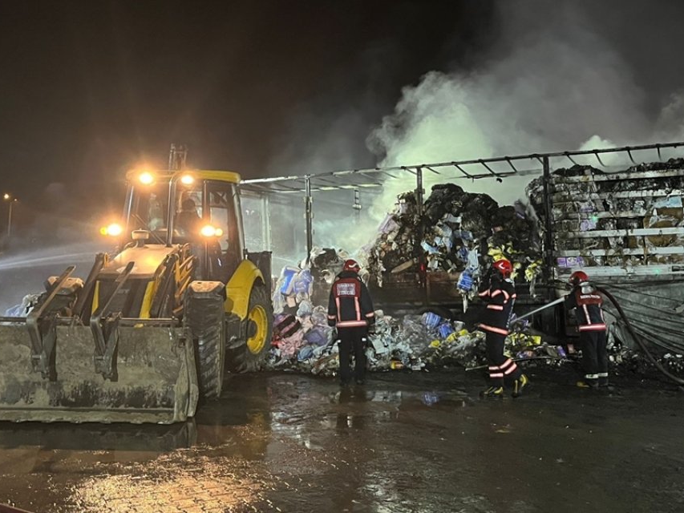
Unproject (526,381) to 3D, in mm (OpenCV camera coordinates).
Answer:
(2153, 1456, 6577)

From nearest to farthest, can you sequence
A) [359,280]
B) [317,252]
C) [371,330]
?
[359,280]
[371,330]
[317,252]

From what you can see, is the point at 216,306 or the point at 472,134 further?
the point at 472,134

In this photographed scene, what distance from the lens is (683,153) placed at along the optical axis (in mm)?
11520

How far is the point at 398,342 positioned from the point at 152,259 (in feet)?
13.8

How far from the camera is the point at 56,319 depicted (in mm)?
5539

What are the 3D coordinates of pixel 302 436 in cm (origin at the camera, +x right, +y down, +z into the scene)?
(-33, 156, 506)

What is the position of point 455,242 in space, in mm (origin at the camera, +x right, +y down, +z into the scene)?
(2205, -271, 11021)

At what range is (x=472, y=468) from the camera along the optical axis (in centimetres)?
409

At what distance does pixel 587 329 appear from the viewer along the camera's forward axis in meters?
6.94

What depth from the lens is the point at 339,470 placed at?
13.7 feet

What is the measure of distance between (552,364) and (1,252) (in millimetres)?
38142

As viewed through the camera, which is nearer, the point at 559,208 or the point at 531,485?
the point at 531,485

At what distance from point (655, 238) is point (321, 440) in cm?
689

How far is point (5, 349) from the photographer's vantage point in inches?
220

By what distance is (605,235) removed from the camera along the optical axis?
917cm

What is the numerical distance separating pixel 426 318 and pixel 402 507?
6.82 metres

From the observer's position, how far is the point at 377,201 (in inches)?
610

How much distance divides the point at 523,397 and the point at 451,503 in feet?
10.4

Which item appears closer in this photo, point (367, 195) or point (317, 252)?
point (317, 252)

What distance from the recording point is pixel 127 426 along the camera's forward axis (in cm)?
543

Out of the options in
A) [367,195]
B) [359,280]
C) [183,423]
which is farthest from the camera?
[367,195]

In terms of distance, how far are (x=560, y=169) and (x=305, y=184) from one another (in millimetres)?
5737
